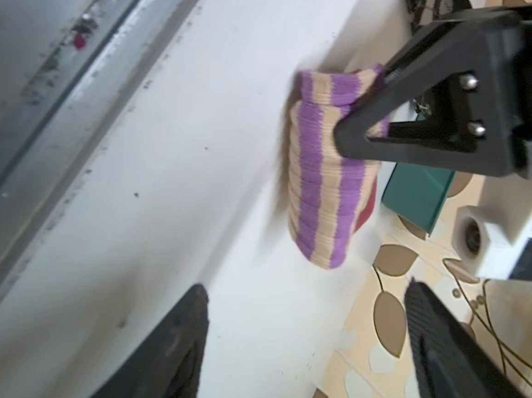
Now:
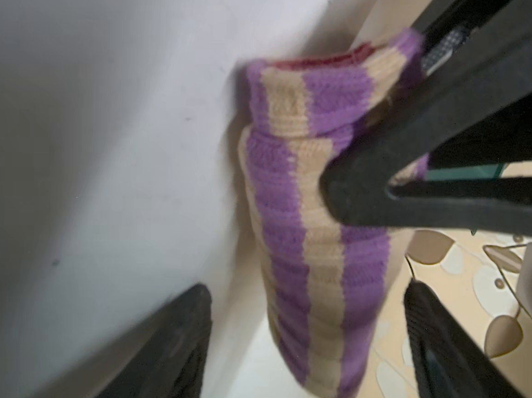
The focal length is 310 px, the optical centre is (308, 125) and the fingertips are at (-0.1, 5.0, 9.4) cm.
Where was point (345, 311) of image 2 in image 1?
[339, 204]
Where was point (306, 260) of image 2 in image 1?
[322, 173]
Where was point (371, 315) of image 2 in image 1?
[352, 211]
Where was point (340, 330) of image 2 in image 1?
[335, 217]
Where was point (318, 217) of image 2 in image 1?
[330, 150]
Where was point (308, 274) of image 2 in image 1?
[321, 183]
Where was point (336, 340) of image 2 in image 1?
[332, 223]
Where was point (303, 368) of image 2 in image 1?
[311, 246]
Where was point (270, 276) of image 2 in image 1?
[297, 190]
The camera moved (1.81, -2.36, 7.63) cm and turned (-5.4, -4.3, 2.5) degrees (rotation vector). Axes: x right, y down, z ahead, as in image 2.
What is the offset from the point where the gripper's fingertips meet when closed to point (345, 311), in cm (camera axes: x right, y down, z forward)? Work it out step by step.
Same point in image 1: (339, 204)
Lens distortion: small
Without the rotation = (339, 204) rotated by (5.4, 4.3, -2.5) degrees = (365, 172)
Parallax in y = 172 - 311 = -139 px
Pixels from centre = 172 - 125 = 47 px
Depth = (focal length · move down - pixels from centre · move ahead) / parallax = (310 · (-2.36) - 47 · 7.63) / (-139) = (-731.6 - 358.61) / (-139) = -1090.21 / (-139) = 7.8 cm
Right of the camera ≈ 0.9 cm
Down from the camera ≈ 4.4 cm
Offset = (right, down, depth) - fingertips = (0.9, 4.4, 7.8) - (-0.1, 5.0, 9.4) = (1.0, -0.6, -1.6) cm
Between the fingers? maybe
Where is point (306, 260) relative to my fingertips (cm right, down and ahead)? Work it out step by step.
Same point in image 1: (322, 173)
Lens distortion: small
Without the rotation = (322, 173) rotated by (5.4, 4.3, -2.5) degrees = (347, 142)
Parallax in y = 142 - 260 = -118 px
Pixels from centre = 142 - 125 = 17 px
Depth = (focal length · move down - pixels from centre · move ahead) / parallax = (310 · (-2.36) - 17 · 7.63) / (-118) = (-731.6 - 129.71) / (-118) = -861.31 / (-118) = 7.3 cm
Right of the camera ≈ 0.0 cm
Down from the camera ≈ 3.0 cm
Offset = (right, down, depth) - fingertips = (0.0, 3.0, 7.3) - (-0.1, 5.0, 9.4) = (0.1, -2.0, -2.1) cm
Between the fingers? no
